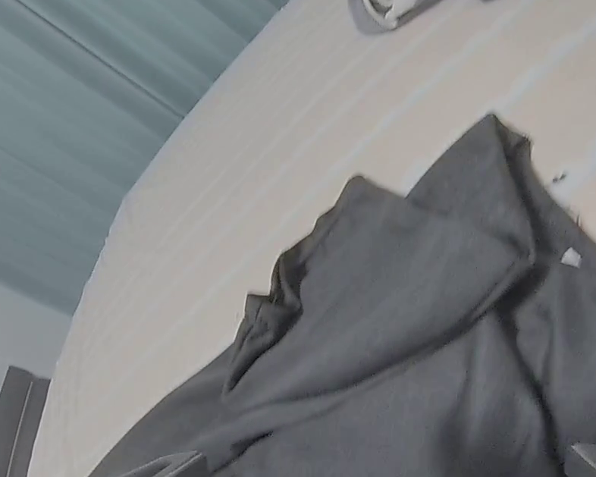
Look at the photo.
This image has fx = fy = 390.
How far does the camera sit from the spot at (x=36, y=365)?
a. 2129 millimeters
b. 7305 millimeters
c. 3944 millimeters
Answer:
a.
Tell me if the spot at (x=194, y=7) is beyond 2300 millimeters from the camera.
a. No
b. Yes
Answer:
a.
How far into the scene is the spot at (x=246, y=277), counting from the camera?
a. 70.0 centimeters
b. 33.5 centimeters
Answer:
b.
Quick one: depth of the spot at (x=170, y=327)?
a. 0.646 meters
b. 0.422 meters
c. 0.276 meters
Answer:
b.
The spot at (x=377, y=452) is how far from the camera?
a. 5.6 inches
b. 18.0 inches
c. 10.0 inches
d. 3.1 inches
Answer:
a.
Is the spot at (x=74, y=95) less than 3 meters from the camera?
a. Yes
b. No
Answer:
a.
